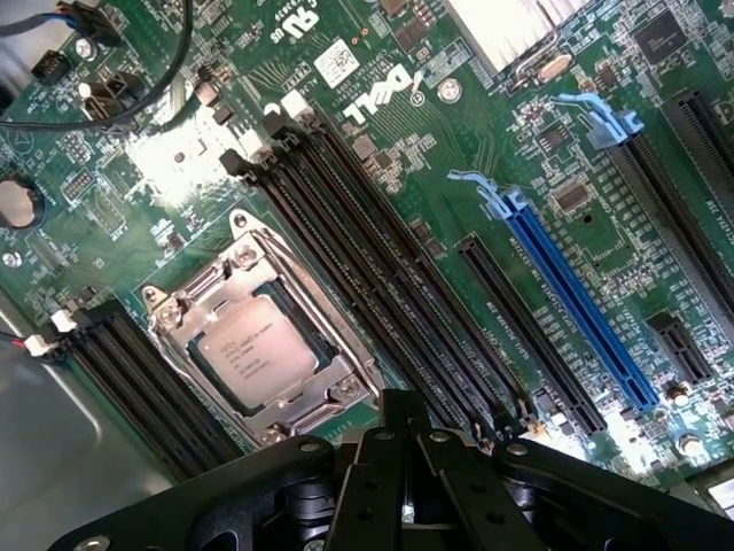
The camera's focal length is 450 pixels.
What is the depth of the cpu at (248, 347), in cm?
19.0
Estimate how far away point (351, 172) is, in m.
0.167
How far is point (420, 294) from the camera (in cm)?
17.6
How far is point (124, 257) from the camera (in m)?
0.198
